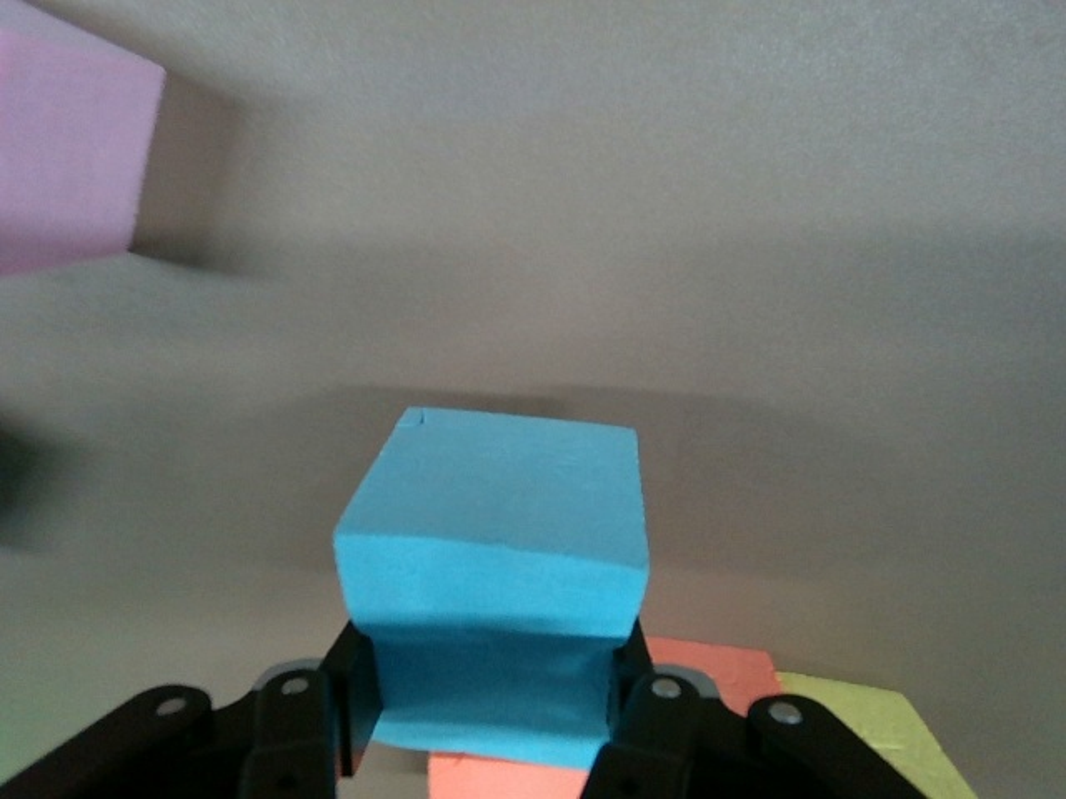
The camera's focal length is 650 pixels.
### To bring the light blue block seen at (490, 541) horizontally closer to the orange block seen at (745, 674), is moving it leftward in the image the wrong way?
yes

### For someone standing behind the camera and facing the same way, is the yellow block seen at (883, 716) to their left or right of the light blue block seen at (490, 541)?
right

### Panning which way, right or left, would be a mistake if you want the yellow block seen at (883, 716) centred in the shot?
left

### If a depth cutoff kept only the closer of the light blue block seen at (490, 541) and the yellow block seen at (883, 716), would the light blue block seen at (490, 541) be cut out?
no

